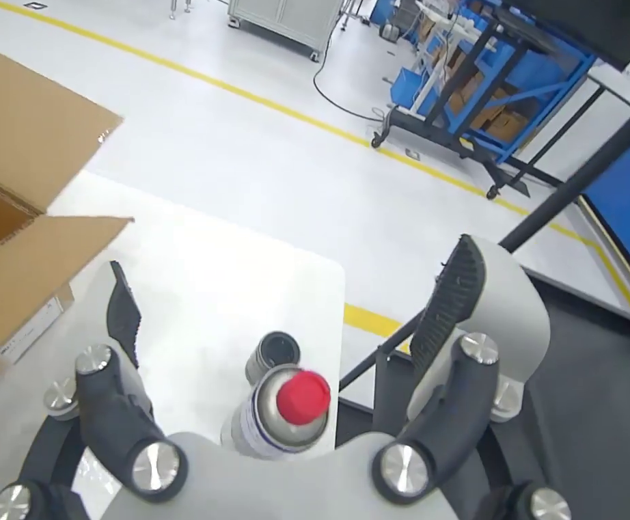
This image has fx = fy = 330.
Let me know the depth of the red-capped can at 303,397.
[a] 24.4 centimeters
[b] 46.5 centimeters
[a]

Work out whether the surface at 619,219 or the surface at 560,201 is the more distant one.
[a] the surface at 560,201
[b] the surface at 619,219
[b]

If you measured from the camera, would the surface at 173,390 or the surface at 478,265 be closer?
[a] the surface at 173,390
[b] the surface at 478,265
[b]

